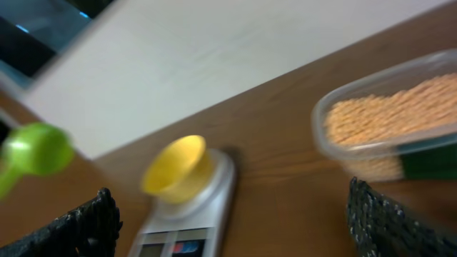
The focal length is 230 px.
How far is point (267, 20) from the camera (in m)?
0.53
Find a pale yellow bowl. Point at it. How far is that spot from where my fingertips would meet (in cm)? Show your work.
Where the fingertips would meet: pixel (225, 212), depth ≈ 9.5 cm
Pale yellow bowl: pixel (170, 175), depth ≈ 40.7 cm
Forward = object depth - fingertip depth = 40.7 - 9.5 = 31.2 cm
Right of the fingertips ≈ -9.8 cm
Down from the fingertips ≈ 5.0 cm
Distance = √(forward² + right² + down²) = √(31.2² + (-9.8)² + 5.0²) = 33.1 cm
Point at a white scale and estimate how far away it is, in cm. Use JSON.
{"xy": [181, 231], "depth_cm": 33.6}
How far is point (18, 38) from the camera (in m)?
0.81
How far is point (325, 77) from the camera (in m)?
0.48
